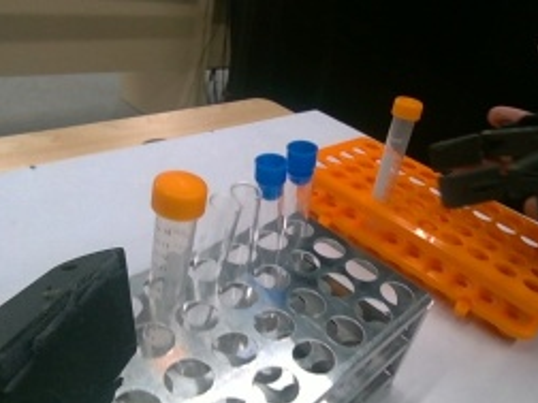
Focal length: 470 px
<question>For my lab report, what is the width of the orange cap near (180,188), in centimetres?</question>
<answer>2.0 centimetres</answer>
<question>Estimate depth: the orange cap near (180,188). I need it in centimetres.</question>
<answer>17.5 centimetres</answer>
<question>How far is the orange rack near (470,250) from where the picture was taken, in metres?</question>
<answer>0.356 metres</answer>
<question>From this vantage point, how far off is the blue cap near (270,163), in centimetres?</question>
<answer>22.6 centimetres</answer>
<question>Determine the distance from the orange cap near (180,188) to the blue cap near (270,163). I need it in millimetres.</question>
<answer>62 millimetres</answer>
